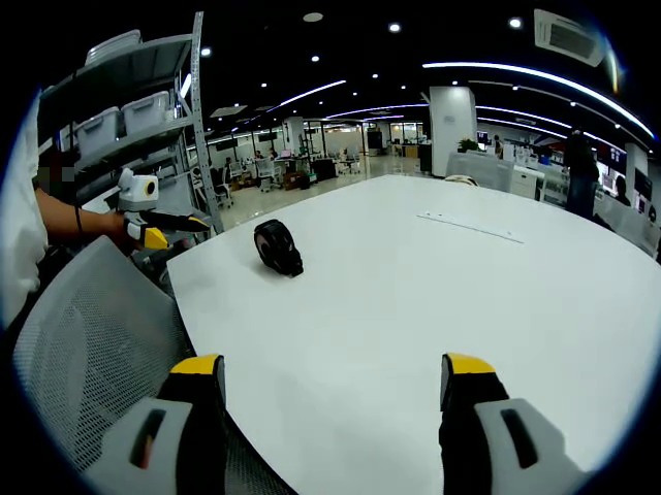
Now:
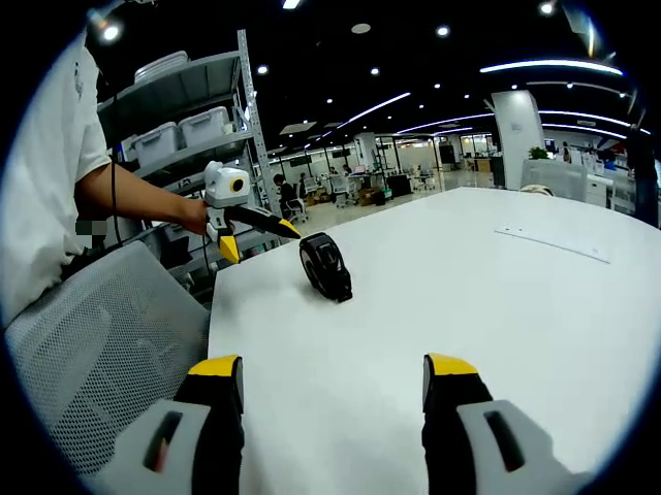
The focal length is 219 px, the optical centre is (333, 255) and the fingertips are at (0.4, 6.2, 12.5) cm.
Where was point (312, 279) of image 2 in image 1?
[266, 259]
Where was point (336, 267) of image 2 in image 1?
[288, 247]
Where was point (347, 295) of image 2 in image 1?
[299, 270]
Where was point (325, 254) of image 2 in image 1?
[281, 236]
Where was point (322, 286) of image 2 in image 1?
[278, 264]
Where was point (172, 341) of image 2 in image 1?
[140, 329]
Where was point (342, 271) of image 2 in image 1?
[293, 251]
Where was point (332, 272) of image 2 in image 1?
[285, 252]
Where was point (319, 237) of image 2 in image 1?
[273, 223]
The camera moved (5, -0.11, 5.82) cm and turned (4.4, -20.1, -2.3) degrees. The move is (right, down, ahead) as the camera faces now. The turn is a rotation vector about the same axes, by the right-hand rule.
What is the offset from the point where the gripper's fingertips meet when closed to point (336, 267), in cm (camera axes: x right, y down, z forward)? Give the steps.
Same point in image 1: (288, 247)
Lens distortion: small
Without the rotation = (288, 247) rotated by (-4.4, 20.1, 2.3) degrees = (366, 264)
Shift in x = 366 - 336 = 30 px
Pixels from centre = 366 - 333 = 33 px
Depth = (focal length * move right - pixels from centre * move ahead) / shift = (219 * 5 - 33 * 5.82) / 30 = (1095 - 192.06) / 30 = 902.94 / 30 = 30.1 cm
Right of the camera = (x - centre x) * depth / focal length = (336 - 333) * 30.1 / 219 = 0.4 cm
Down from the camera = (y - centre y) * depth / focal length = (267 - 255) * 30.1 / 219 = 1.6 cm
From the fingertips = (right, down, depth) - fingertips = (0.4, 1.6, 30.1) - (0.4, 6.2, 12.5) = (0.0, -4.6, 17.6) cm
Between the fingers? no
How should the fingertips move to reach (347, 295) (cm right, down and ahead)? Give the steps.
Same point in image 1: (299, 270)
Lens distortion: small
Without the rotation = (299, 270) rotated by (-4.4, 20.1, 2.3) degrees = (376, 288)
Shift in x = 376 - 347 = 29 px
Pixels from centre = 376 - 333 = 43 px
Depth = (focal length * move right - pixels from centre * move ahead) / shift = (219 * 5 - 43 * 5.82) / 29 = (1095 - 250.26) / 29 = 844.74 / 29 = 29.1 cm
Right of the camera ≈ 1.8 cm
Down from the camera ≈ 5.5 cm
From the fingertips = (right, down, depth) - fingertips = (1.8, 5.5, 29.1) - (0.4, 6.2, 12.5) = (1.4, -0.7, 16.6) cm
Between the fingers? no
